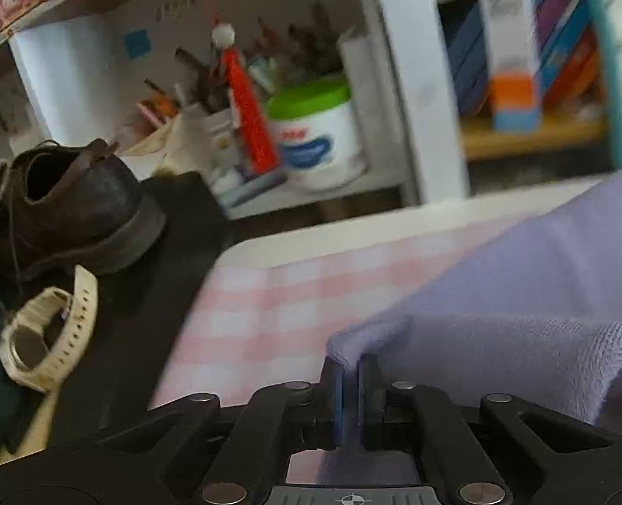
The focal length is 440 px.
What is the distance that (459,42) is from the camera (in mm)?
369

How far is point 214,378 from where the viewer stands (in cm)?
26.4

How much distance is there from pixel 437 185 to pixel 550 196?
99 millimetres

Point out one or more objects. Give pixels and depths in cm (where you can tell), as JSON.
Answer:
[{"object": "sweater", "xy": [618, 276]}, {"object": "pink-checked counter", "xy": [259, 300], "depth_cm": 32.3}]

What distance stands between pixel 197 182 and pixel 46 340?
20.3 cm

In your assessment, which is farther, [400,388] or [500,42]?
[500,42]

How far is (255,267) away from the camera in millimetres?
364

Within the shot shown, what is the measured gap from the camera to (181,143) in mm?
463

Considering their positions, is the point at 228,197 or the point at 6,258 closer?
the point at 6,258

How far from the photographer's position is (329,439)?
0.311 ft

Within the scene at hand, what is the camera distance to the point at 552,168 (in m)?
0.369

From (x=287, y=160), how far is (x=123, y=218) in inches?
7.36

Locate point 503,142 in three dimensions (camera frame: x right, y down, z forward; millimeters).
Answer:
(169, -99, 356)

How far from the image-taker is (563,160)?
1.192ft

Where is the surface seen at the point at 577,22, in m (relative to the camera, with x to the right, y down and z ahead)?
(0.258, -0.232, 0.334)

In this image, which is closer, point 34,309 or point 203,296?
point 34,309

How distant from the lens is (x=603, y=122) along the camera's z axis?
328 mm

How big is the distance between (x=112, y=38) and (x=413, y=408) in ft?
2.252
